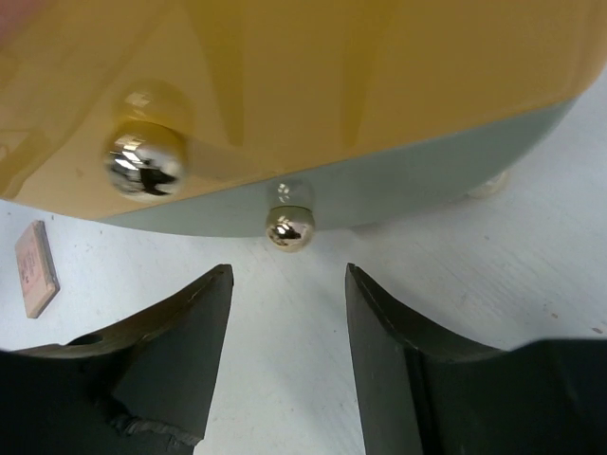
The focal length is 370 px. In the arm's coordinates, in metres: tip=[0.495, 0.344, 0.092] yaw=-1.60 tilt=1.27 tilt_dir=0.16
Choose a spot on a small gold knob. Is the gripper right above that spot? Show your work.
Small gold knob: pixel (289, 230)
Spot straight below the gripper: (354, 297)
Offset right in the picture ≈ 0.004 m
Offset up in the picture ≈ 0.016 m
Picture right, in the arm's axes = (cos(yaw), sin(yaw)) = (cos(-1.60), sin(-1.60)) = (-0.029, -1.000)
Picture up, in the arm's axes = (-sin(yaw), cos(yaw)) = (1.000, -0.029)
Move = offset right × picture right + offset up × picture up = 0.004 × (-0.029, -1.000) + 0.016 × (1.000, -0.029) = (0.016, -0.004) m
New position = tip + move = (0.495, 0.344) + (0.016, -0.004) = (0.511, 0.340) m
Length of the move = √(0.016² + (-0.004)²) = 0.016 m
Lined up (within 0.02 m)? 0.016 < 0.02, so yes
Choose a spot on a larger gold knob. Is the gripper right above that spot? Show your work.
Larger gold knob: pixel (144, 163)
Spot straight below the gripper: (354, 297)
Offset right in the picture ≈ -0.007 m
Offset up in the picture ≈ 0.020 m
Picture right, in the arm's axes = (cos(yaw), sin(yaw)) = (cos(-1.60), sin(-1.60)) = (-0.029, -1.000)
Picture up, in the arm's axes = (-sin(yaw), cos(yaw)) = (1.000, -0.029)
Move = offset right × picture right + offset up × picture up = -0.007 × (-0.029, -1.000) + 0.020 × (1.000, -0.029) = (0.020, 0.006) m
New position = tip + move = (0.495, 0.344) + (0.020, 0.006) = (0.515, 0.350) m
Length of the move = √(0.020² + 0.006²) = 0.021 m
Lined up (within 0.02 m)? 0.021 ≥ 0.02, so no
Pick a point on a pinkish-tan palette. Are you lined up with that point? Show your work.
Pinkish-tan palette: pixel (36, 268)
Spot straight below the gripper: (354, 297)
Offset right in the picture ≈ -0.357 m
Offset up in the picture ≈ 0.055 m
Picture right, in the arm's axes = (cos(yaw), sin(yaw)) = (cos(-1.60), sin(-1.60)) = (-0.029, -1.000)
Picture up, in the arm's axes = (-sin(yaw), cos(yaw)) = (1.000, -0.029)
Move = offset right × picture right + offset up × picture up = -0.357 × (-0.029, -1.000) + 0.055 × (1.000, -0.029) = (0.065, 0.355) m
New position = tip + move = (0.495, 0.344) + (0.065, 0.355) = (0.560, 0.699) m
Length of the move = √(0.065² + 0.355²) = 0.361 m
Lined up (within 0.02 m)? 0.361 ≥ 0.02, so no
